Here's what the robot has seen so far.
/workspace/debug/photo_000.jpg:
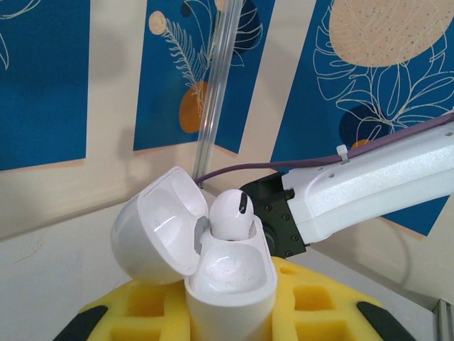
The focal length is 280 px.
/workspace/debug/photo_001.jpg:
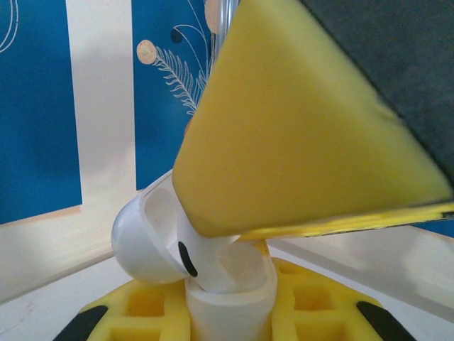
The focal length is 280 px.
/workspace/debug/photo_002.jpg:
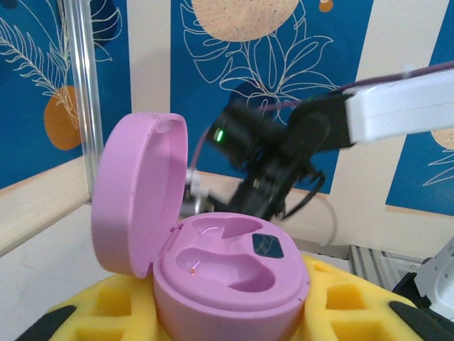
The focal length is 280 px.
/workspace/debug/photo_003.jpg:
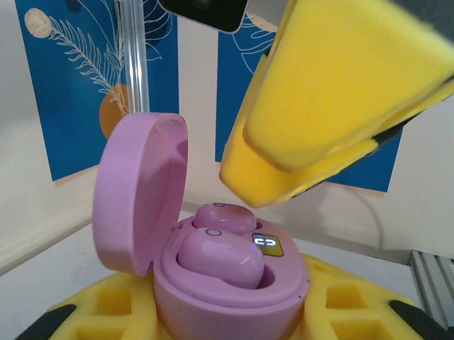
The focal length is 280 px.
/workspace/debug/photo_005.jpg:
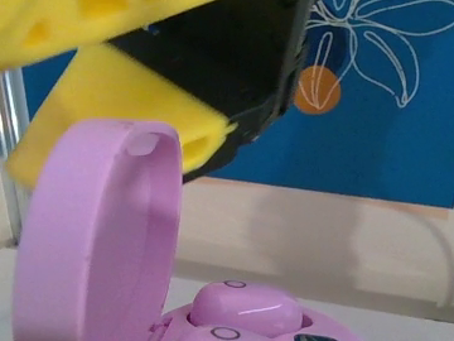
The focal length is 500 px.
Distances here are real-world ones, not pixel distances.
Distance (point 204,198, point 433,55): 356 millimetres
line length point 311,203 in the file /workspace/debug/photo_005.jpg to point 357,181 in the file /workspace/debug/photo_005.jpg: 70 millimetres
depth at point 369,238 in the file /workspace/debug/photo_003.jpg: 651 millimetres
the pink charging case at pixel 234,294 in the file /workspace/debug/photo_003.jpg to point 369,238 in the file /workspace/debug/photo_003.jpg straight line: 695 millimetres
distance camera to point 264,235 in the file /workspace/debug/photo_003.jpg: 82 millimetres
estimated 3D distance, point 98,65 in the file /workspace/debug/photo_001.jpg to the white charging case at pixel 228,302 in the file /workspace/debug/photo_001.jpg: 578 millimetres
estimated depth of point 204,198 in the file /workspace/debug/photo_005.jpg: 728 millimetres
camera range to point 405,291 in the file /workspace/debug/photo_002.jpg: 367 millimetres
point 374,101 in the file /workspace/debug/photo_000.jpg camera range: 636 millimetres
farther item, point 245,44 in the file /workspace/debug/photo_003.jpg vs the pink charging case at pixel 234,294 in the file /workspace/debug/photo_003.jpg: point 245,44 in the file /workspace/debug/photo_003.jpg
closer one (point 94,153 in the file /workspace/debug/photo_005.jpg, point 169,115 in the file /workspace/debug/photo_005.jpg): point 94,153 in the file /workspace/debug/photo_005.jpg
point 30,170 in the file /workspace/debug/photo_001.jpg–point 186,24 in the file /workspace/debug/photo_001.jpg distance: 466 millimetres
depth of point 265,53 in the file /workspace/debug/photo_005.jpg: 157 millimetres
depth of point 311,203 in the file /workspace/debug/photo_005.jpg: 677 millimetres
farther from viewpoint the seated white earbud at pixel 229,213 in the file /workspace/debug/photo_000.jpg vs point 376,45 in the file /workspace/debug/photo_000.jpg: point 376,45 in the file /workspace/debug/photo_000.jpg
